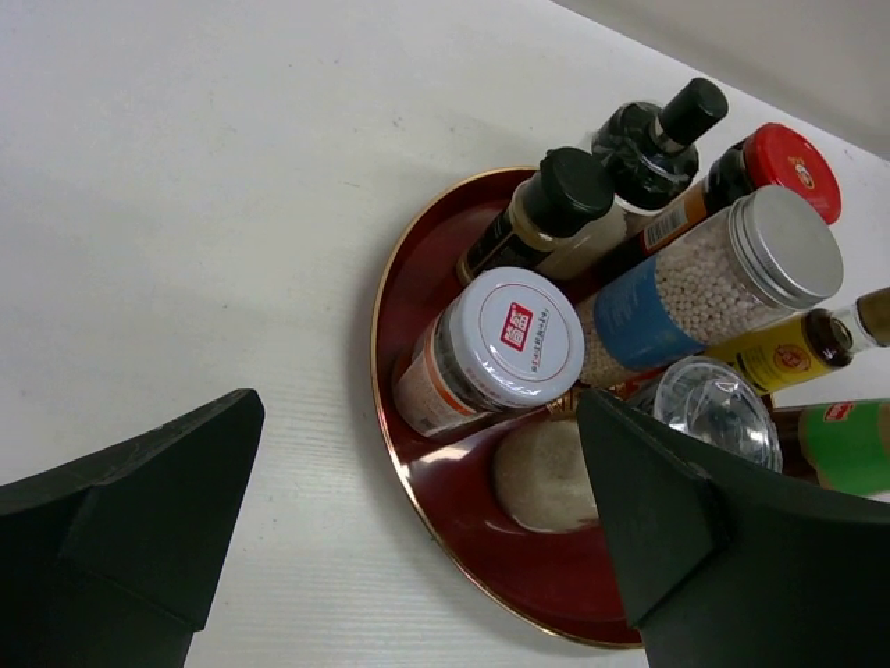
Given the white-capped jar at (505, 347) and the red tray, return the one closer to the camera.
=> The white-capped jar.
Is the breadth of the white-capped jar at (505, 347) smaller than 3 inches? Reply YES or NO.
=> YES.
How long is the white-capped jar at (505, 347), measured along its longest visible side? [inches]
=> About 3.4 inches.
